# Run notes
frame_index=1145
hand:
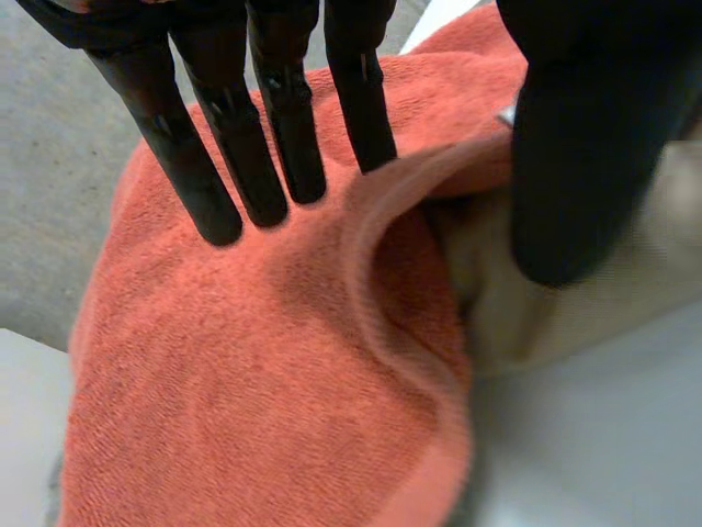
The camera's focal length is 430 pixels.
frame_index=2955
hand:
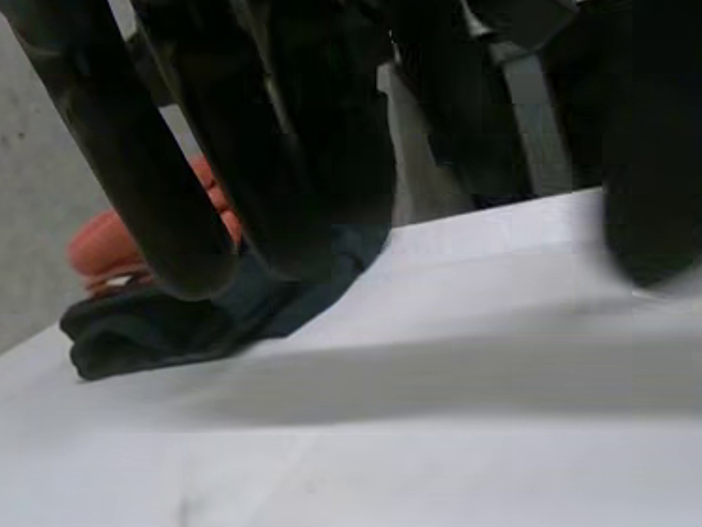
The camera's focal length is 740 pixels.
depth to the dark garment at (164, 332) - 54.1 cm
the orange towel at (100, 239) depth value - 60.9 cm
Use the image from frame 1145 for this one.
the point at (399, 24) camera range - 53.2 cm
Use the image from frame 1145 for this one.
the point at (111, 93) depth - 43.9 cm
